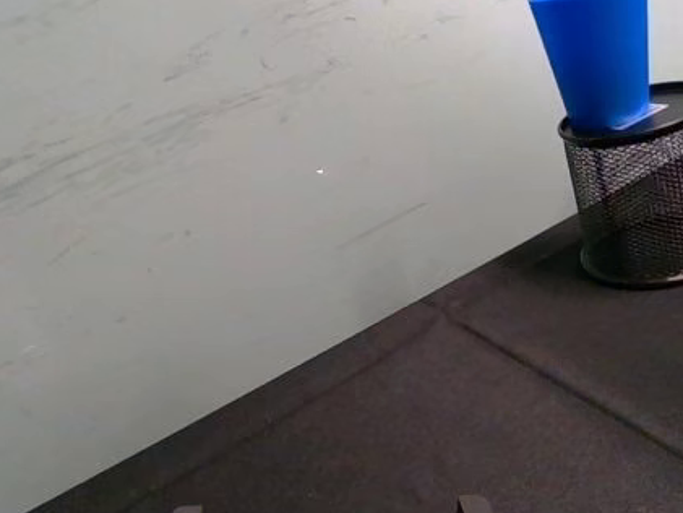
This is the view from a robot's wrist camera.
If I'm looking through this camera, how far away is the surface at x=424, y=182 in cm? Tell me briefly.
Close to 74.4 cm.
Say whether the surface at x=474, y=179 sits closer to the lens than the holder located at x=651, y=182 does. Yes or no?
no
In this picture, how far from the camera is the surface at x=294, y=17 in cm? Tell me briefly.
About 64.0 cm from the camera.
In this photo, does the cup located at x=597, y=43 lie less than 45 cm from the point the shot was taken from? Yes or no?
yes
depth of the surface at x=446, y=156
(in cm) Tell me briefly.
74.4 cm.
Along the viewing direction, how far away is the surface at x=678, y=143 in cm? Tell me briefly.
Roughly 35.1 cm from the viewpoint.
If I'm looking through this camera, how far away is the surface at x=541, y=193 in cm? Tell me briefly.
80.6 cm, roughly.
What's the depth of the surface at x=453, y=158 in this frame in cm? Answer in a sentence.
The surface at x=453, y=158 sits about 74.8 cm away.
